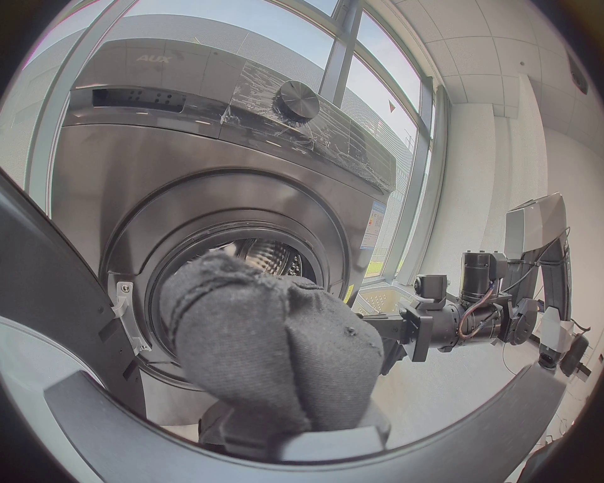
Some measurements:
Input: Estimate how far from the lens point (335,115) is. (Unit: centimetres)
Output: About 21.8 cm.
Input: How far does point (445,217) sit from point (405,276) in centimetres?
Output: About 92.8 cm.
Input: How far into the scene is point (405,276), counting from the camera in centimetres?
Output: About 186.3 cm.
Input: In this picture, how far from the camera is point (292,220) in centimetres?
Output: About 24.9 cm.
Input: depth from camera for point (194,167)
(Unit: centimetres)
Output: About 14.7 cm.
